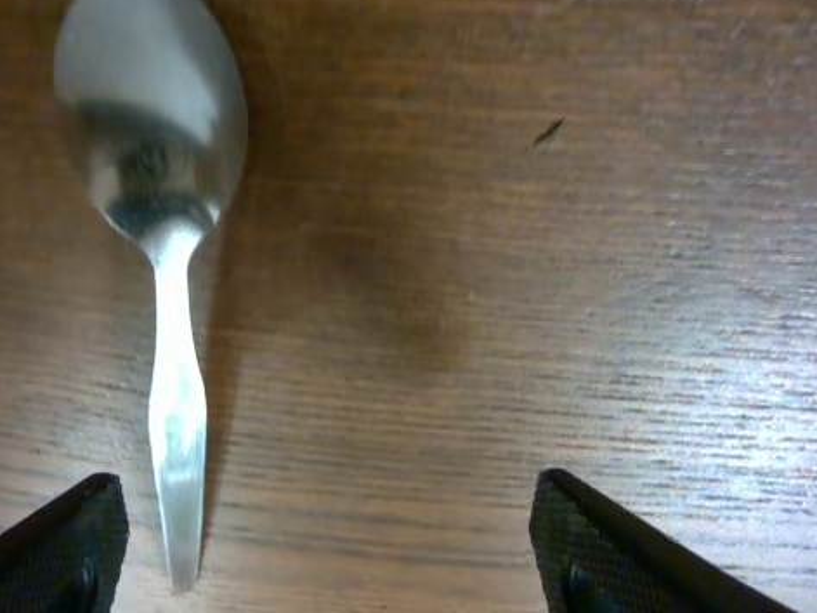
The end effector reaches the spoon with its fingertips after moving 2.7 cm left, 6.4 cm up and 2.1 cm forward.
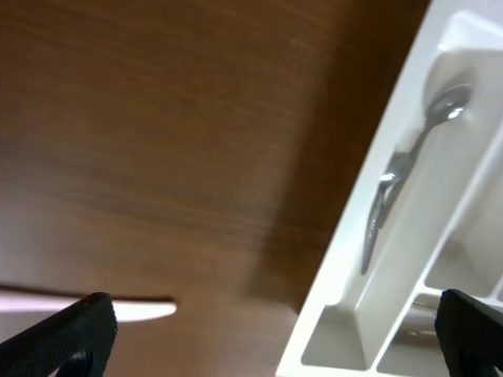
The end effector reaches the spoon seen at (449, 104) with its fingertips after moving 13.5 cm right, 1.5 cm up and 19.8 cm forward.
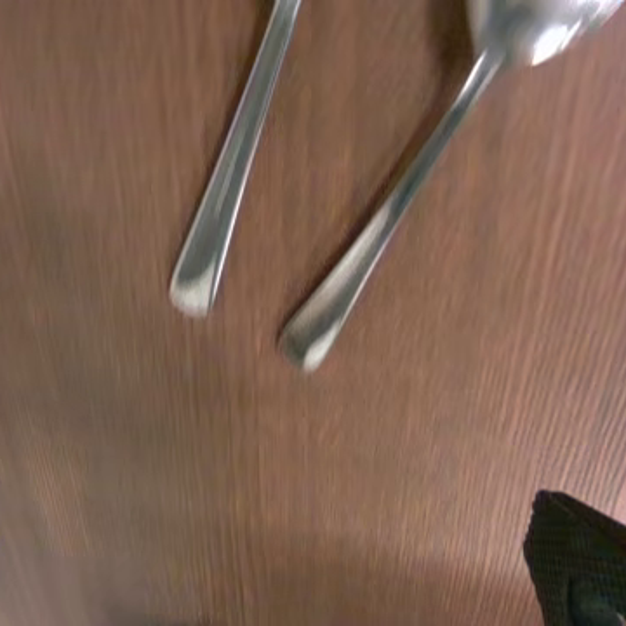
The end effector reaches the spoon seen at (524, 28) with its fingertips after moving 7.9 cm right, 7.8 cm up and 11.2 cm forward.
